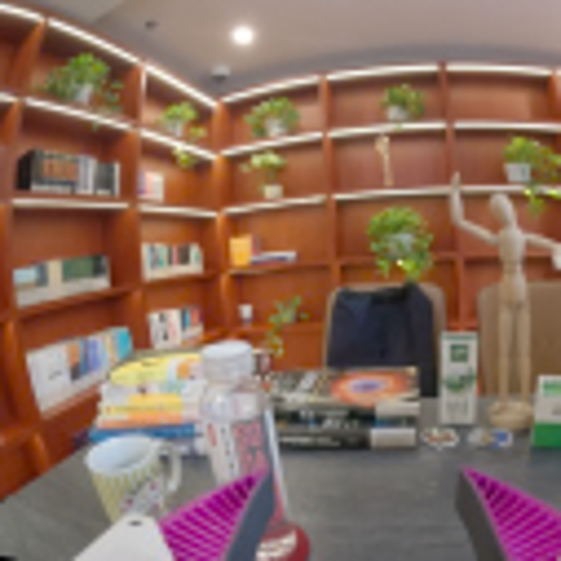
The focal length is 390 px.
Query: The potted plant near (399, 249): more than 4 m from the lens or not?
Result: No.
Query: what depth is the wooden mannequin near (510, 271) at
Result: About 0.43 m.
Query: Measured from the camera, is the point at (311, 143) farther than the pale cup near (121, 474)?
Result: Yes.
Query: Not the pixel distance, the real one: how far is the pale cup near (121, 474) from the wooden mannequin near (510, 271)?
Result: Estimated: 0.49 m.
Query: As seen in the photo, which lies farther from the camera: the point at (329, 227) or the point at (527, 545)?
Result: I'd go with the point at (329, 227).
Query: Quick one: the point at (267, 117) nearer the lens than the point at (130, 223)?
Result: No.
Query: What's the length of the vector from the point at (311, 143) to the point at (488, 408)?
Result: That's roughly 2.30 m.
